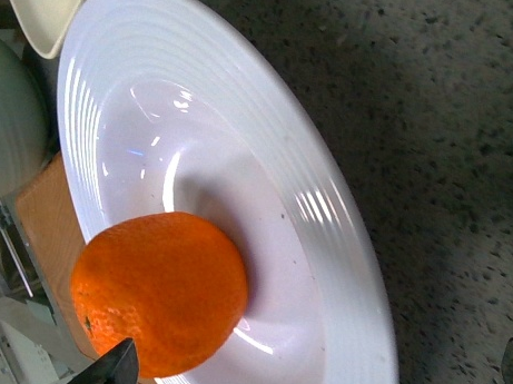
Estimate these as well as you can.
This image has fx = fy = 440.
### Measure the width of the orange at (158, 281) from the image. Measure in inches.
2.8

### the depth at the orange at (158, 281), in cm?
16.8

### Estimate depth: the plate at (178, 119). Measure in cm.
17.8

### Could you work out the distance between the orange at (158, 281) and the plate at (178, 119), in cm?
6.5

